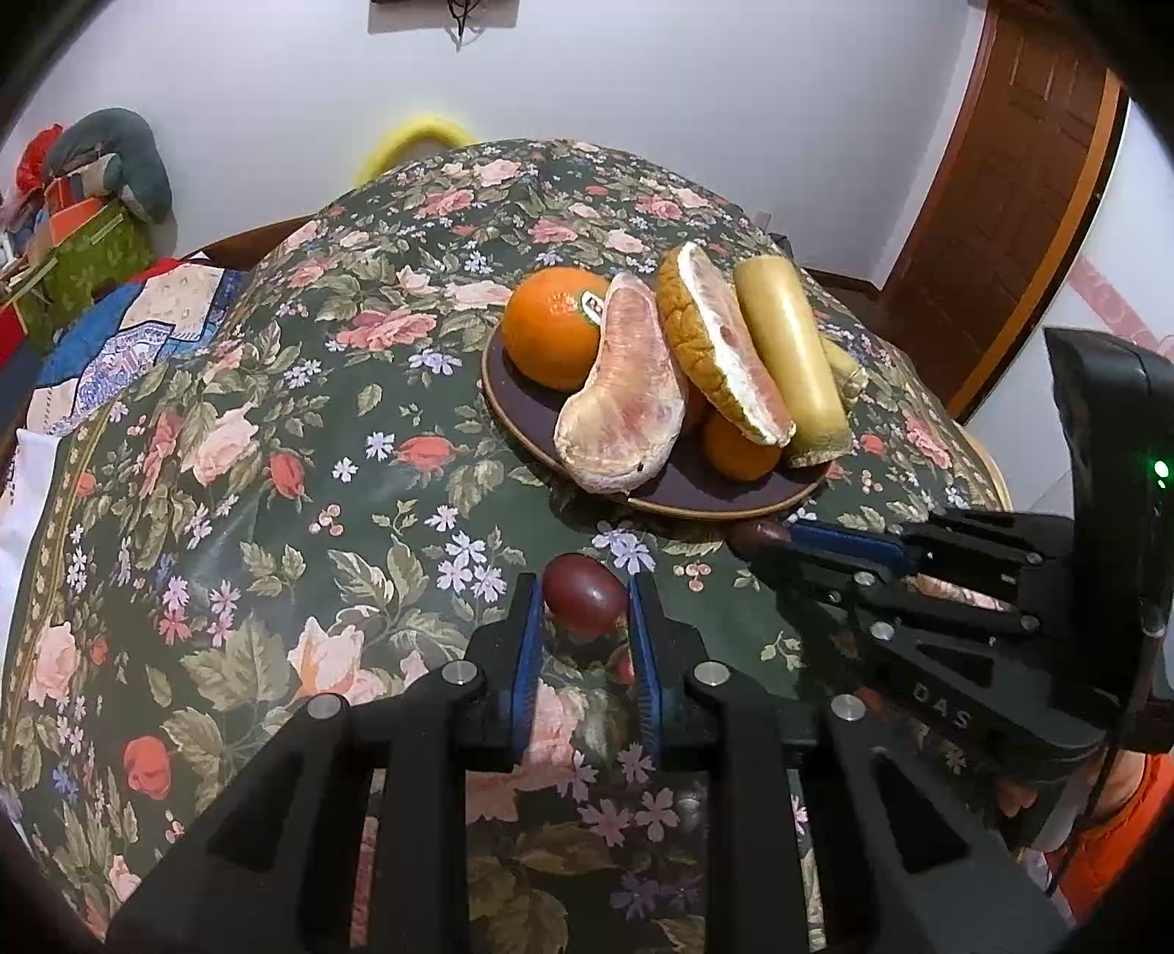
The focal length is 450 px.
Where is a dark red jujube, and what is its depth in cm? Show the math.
Position in the image: (583, 594)
Edge pixels: (549, 562), (615, 625)
Size in the image = √((615 - 549)² + (625 - 562)²) = 91 px
Actual size ≈ 2.5 cm
Depth = focal length · actual size / size in the image = 450 · 2.5 / 91 = 12.4 cm
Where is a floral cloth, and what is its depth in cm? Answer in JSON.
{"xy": [293, 477], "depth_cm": 15.7}
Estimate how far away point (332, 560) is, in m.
0.15
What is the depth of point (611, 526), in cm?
18.3
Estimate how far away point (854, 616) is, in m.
0.11
